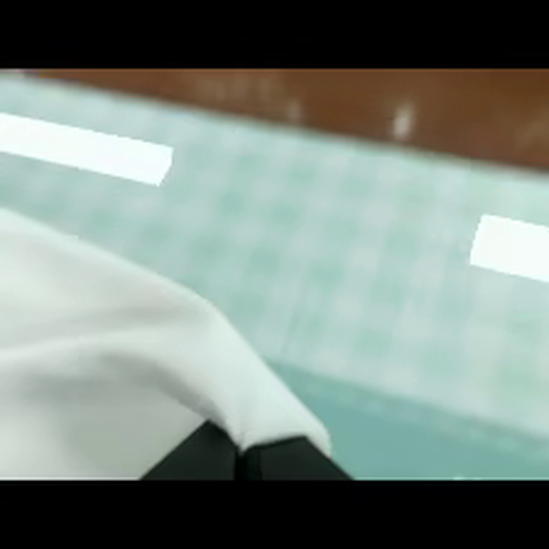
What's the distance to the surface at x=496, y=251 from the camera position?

Close to 672 mm.

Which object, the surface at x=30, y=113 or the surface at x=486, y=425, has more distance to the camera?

The surface at x=30, y=113 is the more distant one.

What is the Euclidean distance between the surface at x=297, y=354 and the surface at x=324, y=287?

It comes to 90 mm.

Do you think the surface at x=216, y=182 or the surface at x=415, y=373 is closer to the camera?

It looks like the surface at x=415, y=373 is nearer.

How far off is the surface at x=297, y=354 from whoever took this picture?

Roughly 645 mm.

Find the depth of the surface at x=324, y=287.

Roughly 675 mm.

